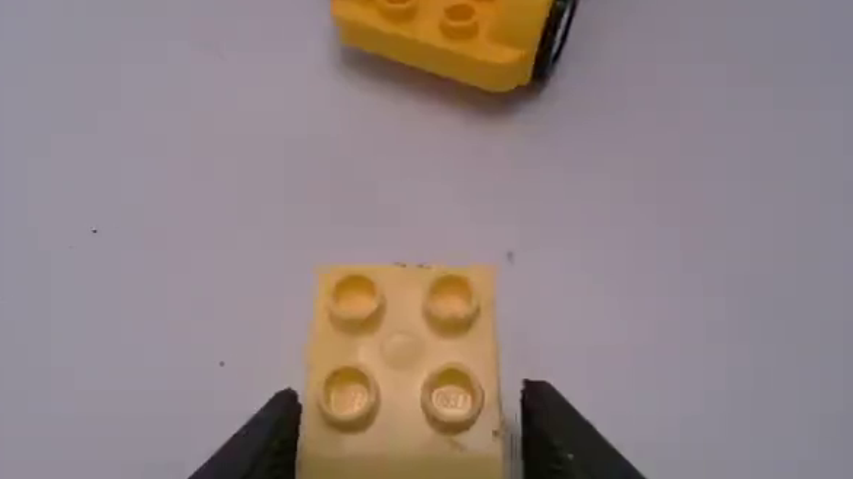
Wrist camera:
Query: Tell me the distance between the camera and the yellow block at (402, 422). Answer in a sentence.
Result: I'd say 0.085 m.
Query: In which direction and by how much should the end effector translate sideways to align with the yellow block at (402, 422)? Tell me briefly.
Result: About 0.002 m left.
